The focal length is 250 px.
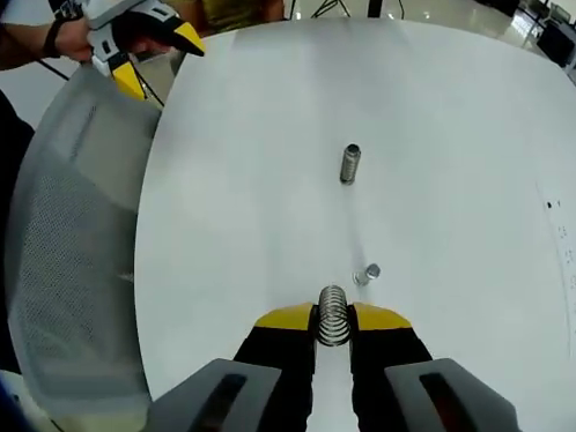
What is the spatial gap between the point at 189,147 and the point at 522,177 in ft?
1.56

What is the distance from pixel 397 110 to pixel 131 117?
406 mm

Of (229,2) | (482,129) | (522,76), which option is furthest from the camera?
(229,2)

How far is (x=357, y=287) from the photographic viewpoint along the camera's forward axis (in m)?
0.22

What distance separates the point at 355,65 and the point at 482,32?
2.94m

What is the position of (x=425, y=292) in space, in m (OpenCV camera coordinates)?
(0.133, 0.080, 0.208)

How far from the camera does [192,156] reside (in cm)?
29.8

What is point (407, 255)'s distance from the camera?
0.733 ft

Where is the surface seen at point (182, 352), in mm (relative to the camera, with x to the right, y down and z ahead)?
(-120, 147, 218)

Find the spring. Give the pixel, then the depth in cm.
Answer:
(332, 311), 11.5 cm

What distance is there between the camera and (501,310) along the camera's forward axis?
183 mm

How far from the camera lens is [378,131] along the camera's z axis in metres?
0.28

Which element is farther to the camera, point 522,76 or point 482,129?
point 522,76

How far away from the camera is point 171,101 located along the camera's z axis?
0.35 metres

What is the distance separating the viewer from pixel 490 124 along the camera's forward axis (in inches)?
10.37

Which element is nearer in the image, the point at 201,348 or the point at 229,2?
the point at 201,348

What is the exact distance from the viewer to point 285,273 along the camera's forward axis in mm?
235

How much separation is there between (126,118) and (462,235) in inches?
19.38
